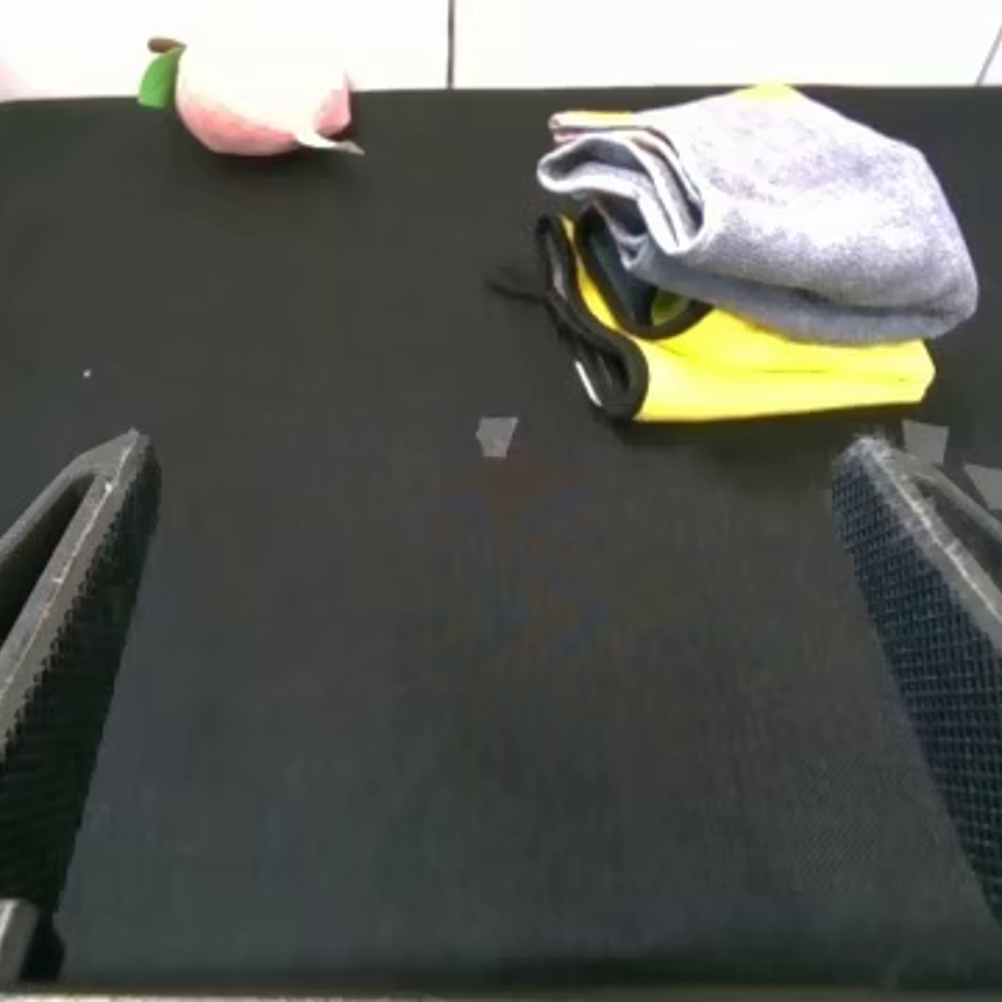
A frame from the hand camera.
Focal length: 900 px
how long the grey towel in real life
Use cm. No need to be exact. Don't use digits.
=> twenty-two centimetres
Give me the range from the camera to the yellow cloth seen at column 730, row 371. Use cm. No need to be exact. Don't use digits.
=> forty-two centimetres
